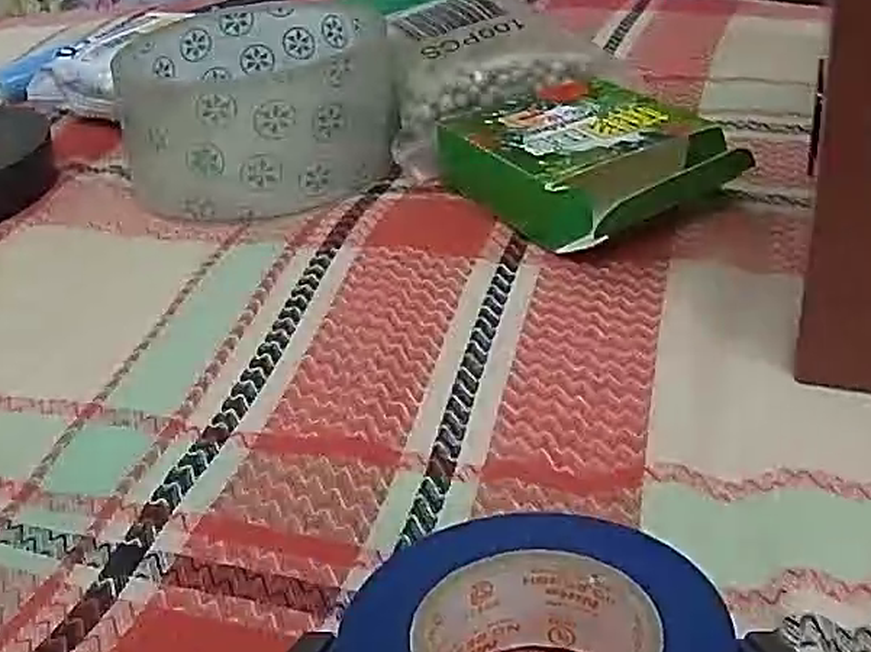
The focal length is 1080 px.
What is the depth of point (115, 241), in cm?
29.0
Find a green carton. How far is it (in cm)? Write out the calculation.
Pixel: (583, 161)
Opposite edges: (472, 198), (713, 123)
Size in the image = √((713 − 472)² + (198 − 123)²) = 252 px
True size ≈ 7.0 cm
Distance = focal length × true size / size in the image = 1080 × 7.0 / 252 = 30.0 cm
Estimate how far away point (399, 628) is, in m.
0.129
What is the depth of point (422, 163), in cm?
31.9
